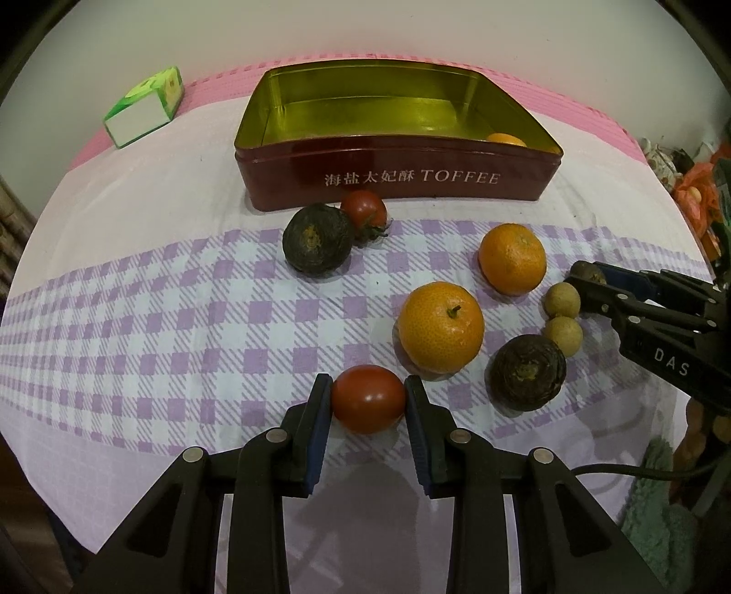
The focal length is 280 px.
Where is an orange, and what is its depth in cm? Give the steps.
Location: (440, 324)
Edge pixels: (426, 370), (455, 284)
Span in the image = √((455 - 426)² + (370 - 284)²) = 91 px
True span ≈ 4.0 cm
Distance from the camera = focal length · true span / span in the image = 280 · 4.0 / 91 = 12.3 cm
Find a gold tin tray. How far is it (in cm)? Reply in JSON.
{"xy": [420, 120], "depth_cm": 23.2}
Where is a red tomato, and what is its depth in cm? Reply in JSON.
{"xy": [369, 396], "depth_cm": 10.2}
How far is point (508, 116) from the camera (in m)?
0.20
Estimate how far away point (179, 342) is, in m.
0.13
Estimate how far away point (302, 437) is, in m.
0.08
